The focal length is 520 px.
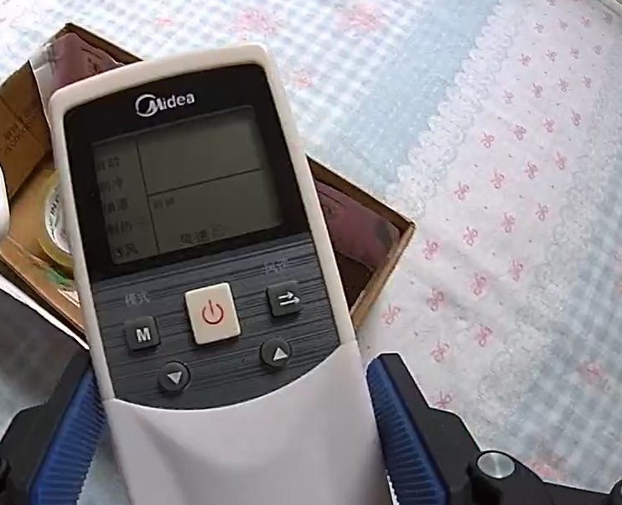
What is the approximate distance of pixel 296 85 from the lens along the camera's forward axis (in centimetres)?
45.5

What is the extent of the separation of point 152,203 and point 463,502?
8.4 centimetres

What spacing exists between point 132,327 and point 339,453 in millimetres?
50

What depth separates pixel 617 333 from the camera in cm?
38.4

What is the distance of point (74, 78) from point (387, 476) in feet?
1.328

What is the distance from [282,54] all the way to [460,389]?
336 mm

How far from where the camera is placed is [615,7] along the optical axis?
0.506m

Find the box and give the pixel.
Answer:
[381, 263]

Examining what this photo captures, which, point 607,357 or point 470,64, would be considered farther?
point 470,64

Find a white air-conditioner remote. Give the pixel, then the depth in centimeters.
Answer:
(226,330), 10.2 centimeters

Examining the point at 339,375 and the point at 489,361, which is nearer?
the point at 339,375

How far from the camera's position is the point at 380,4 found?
0.495 m

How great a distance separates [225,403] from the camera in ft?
0.329

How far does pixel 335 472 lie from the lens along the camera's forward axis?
0.332 ft

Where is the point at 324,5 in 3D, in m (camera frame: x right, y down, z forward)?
(0.020, -0.253, 0.492)

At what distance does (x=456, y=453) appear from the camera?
0.085 m

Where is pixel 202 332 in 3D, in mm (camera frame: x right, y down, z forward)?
(-21, 16, 101)

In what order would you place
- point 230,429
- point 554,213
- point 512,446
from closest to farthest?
1. point 230,429
2. point 512,446
3. point 554,213

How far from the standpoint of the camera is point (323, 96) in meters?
0.451
